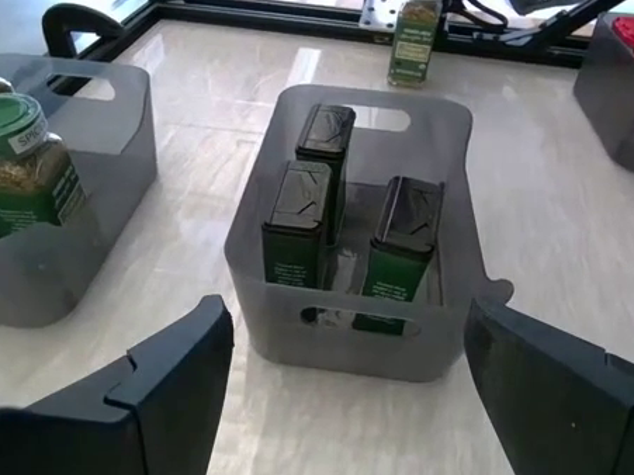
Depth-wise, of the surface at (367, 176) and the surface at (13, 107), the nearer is the surface at (13, 107).
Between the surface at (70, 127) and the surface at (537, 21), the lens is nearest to the surface at (70, 127).
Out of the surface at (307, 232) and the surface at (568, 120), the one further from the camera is the surface at (568, 120).
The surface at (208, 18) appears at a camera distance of 63.6 centimeters.
